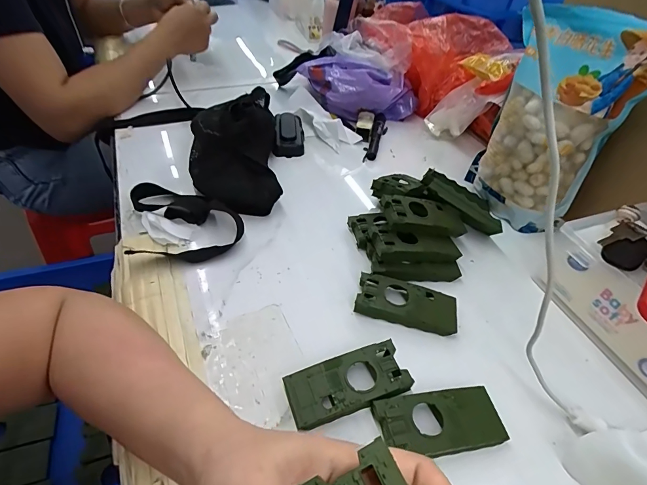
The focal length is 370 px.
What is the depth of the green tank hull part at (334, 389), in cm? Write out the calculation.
Edge pixels: (292, 416), (408, 371)
Physical span ≈ 10.9 cm
Apparent span = √((408 − 292)² + (416 − 371)²) = 124 px
Distance from the camera = focal length × physical span ÷ apparent span = 370 × 10.9 ÷ 124 = 32.5 cm
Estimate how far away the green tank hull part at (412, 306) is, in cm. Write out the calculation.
Edge pixels: (357, 293), (456, 319)
Physical span ≈ 10.8 cm
Apparent span = √((456 − 357)² + (319 − 293)²) = 102 px
Distance from the camera = focal length × physical span ÷ apparent span = 370 × 10.8 ÷ 102 = 39.2 cm
